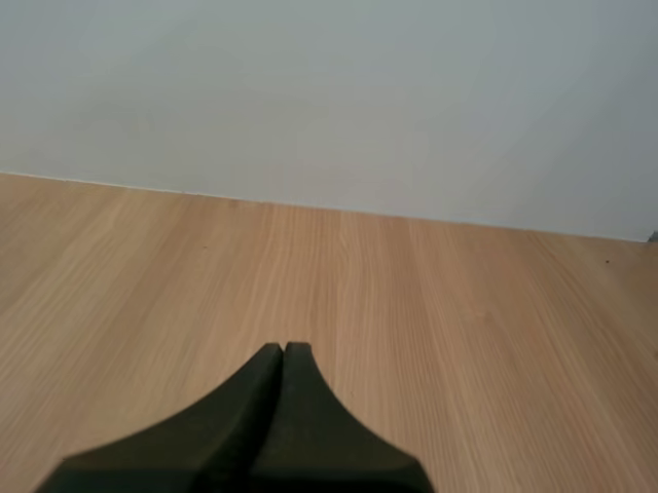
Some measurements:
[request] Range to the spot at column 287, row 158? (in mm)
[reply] 463 millimetres from the camera.
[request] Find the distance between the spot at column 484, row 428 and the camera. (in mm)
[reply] 282 millimetres.
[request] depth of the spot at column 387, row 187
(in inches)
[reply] Looks like 19.0 inches.
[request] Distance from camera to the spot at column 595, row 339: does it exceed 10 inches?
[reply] yes
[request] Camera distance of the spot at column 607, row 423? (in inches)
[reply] Roughly 11.7 inches from the viewpoint.
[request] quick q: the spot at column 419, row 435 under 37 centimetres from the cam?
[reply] yes
